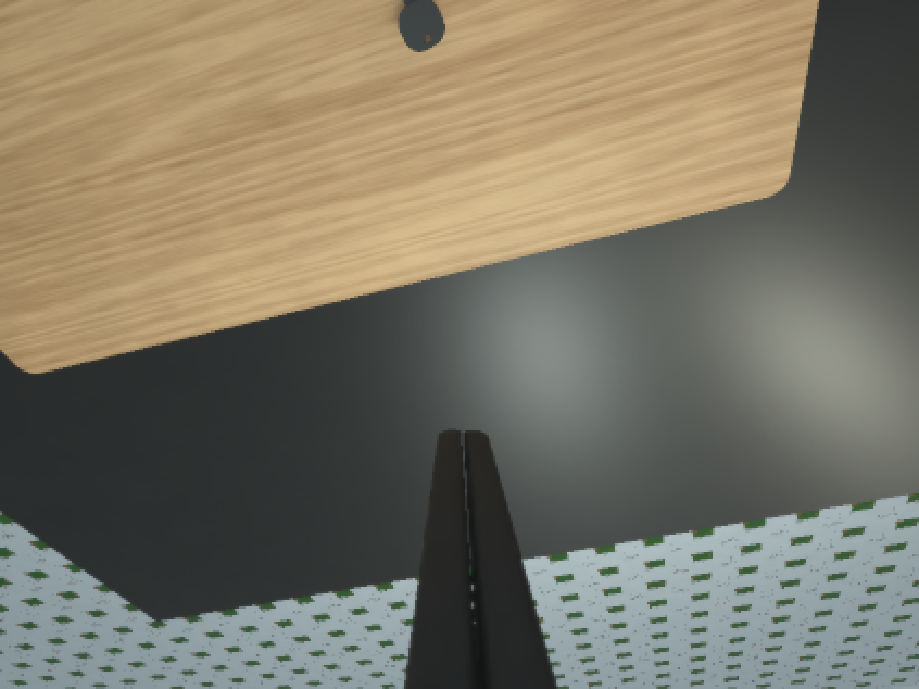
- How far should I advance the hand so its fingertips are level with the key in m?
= 0.246
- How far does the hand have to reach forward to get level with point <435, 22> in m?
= 0.246
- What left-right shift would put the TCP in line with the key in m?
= 0.014 left
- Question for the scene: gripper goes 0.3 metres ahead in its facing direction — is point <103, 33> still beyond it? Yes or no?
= No.
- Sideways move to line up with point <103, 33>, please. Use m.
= 0.180 left
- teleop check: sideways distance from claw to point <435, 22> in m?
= 0.004 left
